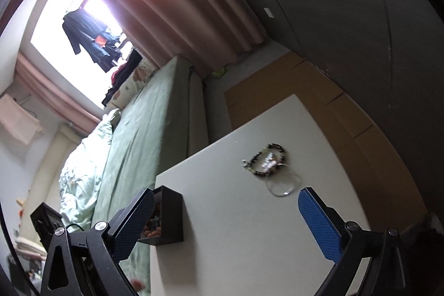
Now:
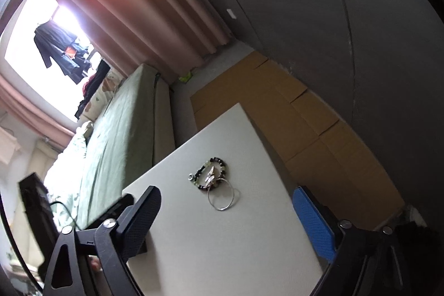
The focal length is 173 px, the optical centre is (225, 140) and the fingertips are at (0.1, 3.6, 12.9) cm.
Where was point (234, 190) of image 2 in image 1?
[295, 176]
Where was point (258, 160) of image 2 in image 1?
[320, 148]
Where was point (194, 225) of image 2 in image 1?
[247, 213]
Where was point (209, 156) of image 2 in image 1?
[267, 142]
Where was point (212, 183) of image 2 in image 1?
[271, 168]
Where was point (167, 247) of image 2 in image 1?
[209, 237]
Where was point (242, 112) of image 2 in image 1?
[299, 102]
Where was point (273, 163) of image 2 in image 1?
[336, 154]
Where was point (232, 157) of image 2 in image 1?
[292, 145]
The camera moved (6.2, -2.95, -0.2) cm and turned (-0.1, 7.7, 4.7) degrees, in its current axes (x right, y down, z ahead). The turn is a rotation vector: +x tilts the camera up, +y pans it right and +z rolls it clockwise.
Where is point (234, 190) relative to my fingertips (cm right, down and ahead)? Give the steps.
Match in image 1: (295, 176)
Lens distortion: too large to triangulate
Depth ≈ 25.6 cm
Right of the camera ≈ 1.3 cm
Down from the camera ≈ 7.6 cm
From the fingertips = (right, down, depth) − fingertips = (1.3, 7.6, 25.6) − (0.1, 3.6, 12.9) = (1.2, 4.0, 12.7) cm
Would closing now pinch that exact spot? no
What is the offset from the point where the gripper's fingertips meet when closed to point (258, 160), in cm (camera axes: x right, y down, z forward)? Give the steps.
Match in image 1: (320, 148)
Lens distortion: too large to triangulate
Depth ≈ 25.6 cm
Right of the camera = (x − centre x) × depth ÷ focal length = (258 − 225) × 25.6 ÷ 173 = 4.9 cm
Down from the camera = (y − centre y) × depth ÷ focal length = (160 − 140) × 25.6 ÷ 173 = 3.0 cm
From the fingertips = (right, down, depth) − fingertips = (4.9, 3.0, 25.6) − (0.1, 3.6, 12.9) = (4.8, -0.6, 12.7) cm
Would closing now pinch that exact spot? no
